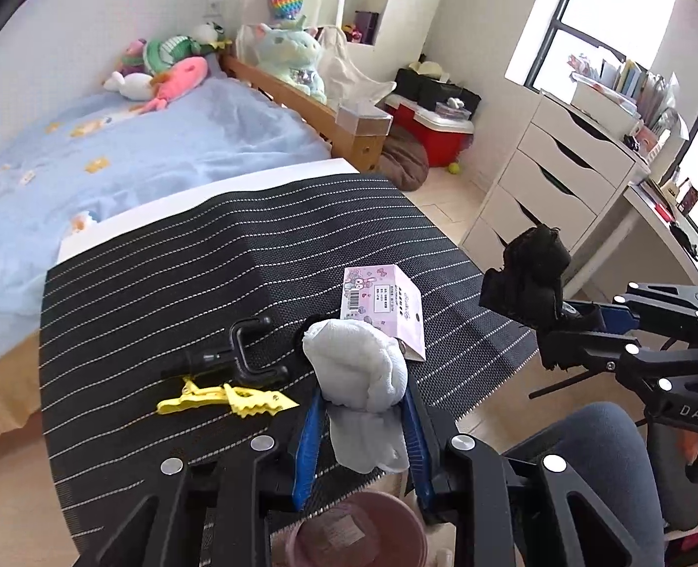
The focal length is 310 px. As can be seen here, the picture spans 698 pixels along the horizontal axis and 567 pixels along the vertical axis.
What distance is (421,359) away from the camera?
0.716ft

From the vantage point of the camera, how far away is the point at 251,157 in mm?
416

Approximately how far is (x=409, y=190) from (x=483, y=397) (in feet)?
4.023

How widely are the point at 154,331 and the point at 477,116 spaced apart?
5.609ft

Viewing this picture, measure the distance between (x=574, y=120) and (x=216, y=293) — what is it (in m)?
0.917

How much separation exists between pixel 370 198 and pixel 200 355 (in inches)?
10.13

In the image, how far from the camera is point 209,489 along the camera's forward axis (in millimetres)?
58

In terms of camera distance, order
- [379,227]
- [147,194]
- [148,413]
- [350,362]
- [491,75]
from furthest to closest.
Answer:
[491,75]
[147,194]
[379,227]
[148,413]
[350,362]

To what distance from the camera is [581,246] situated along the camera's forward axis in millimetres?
690

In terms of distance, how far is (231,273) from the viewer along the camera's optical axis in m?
0.240

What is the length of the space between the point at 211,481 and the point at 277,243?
0.756 ft

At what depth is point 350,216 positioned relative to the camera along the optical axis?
0.315 m

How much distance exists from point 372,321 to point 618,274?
1.399m

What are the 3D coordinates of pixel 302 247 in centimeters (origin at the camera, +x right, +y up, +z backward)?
(-4.2, 3.3, -27.7)

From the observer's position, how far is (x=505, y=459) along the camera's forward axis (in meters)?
0.065

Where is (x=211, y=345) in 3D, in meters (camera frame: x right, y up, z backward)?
(-0.098, -0.042, -0.197)

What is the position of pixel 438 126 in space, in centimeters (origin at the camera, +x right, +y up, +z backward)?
(41.4, 75.8, -127.3)

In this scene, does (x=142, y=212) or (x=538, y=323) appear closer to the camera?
(x=538, y=323)

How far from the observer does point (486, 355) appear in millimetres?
231

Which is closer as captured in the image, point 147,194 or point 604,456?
point 604,456

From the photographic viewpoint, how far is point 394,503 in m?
0.368

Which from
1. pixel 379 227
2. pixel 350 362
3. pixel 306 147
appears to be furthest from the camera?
pixel 306 147
